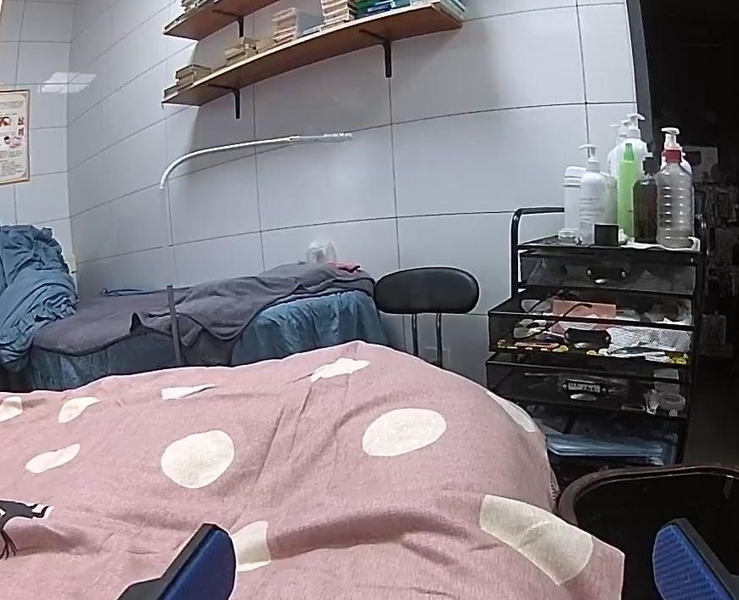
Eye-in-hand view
- camera range gap the spot at [93, 40] over the spot at [558, 15]: 1.33 m
- measured depth of the spot at [187, 445]: 0.46 m
- d(the spot at [295, 279], the spot at [558, 15]): 1.03 m
- the spot at [295, 279] behind the spot at [63, 570] (depth): 1.12 m
- viewer distance to the spot at [179, 29]: 1.87 m
- lens-to-spot at [560, 359] distance: 0.76 m
